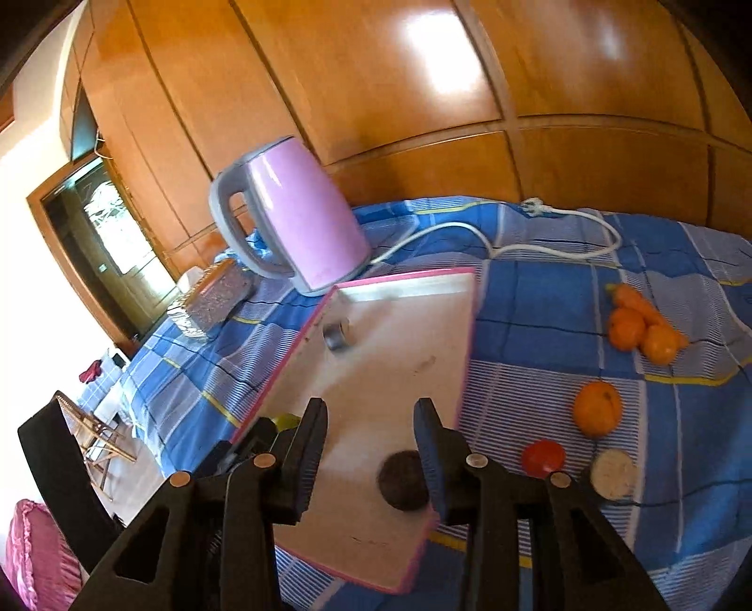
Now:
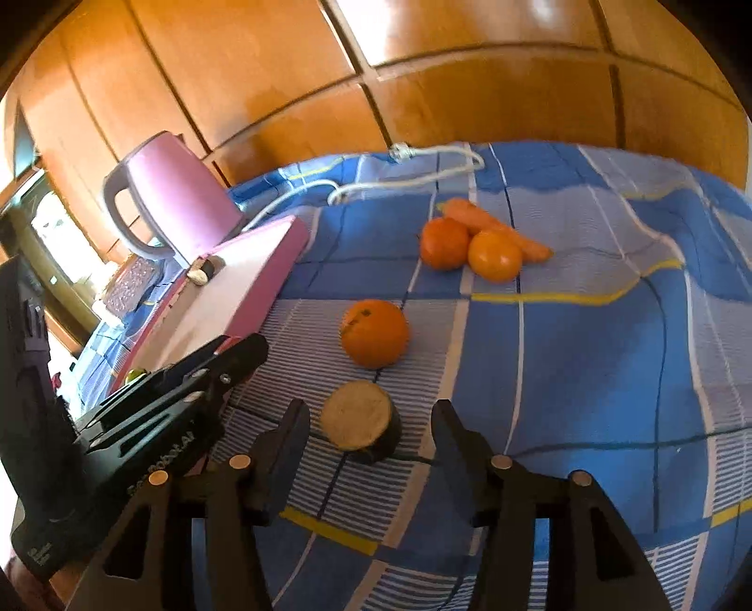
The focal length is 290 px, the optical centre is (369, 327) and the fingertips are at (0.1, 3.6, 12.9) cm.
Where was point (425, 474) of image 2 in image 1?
[638, 513]
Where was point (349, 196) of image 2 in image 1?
[506, 253]
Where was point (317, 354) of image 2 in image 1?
[544, 425]
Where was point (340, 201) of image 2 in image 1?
[501, 257]
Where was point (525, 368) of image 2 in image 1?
[683, 435]
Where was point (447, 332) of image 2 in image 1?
[636, 407]
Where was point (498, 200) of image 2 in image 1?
[640, 282]
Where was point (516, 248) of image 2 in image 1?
[675, 341]
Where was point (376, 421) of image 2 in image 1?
[627, 481]
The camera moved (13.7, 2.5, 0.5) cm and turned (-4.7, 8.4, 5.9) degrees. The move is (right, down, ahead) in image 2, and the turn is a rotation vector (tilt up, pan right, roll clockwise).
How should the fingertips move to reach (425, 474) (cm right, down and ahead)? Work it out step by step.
Match in image 1: (638, 513)
Lens distortion: too large to triangulate
Depth by eye ≈ 11.6 cm
Right of the camera ≈ 2.5 cm
Down from the camera ≈ 6.6 cm
Offset = (right, down, depth) - fingertips = (2.5, 6.6, 11.6) - (0.1, 3.6, 12.9) = (2.4, 3.0, -1.3) cm
Between the fingers? no
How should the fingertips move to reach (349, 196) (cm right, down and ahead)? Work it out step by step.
Match in image 1: (506, 253)
Lens distortion: too large to triangulate
Depth by eye ≈ 31.3 cm
Right of the camera ≈ -2.3 cm
Down from the camera ≈ -15.3 cm
Offset = (right, down, depth) - fingertips = (-2.3, -15.3, 31.3) - (0.1, 3.6, 12.9) = (-2.4, -18.9, 18.4) cm
Between the fingers? no
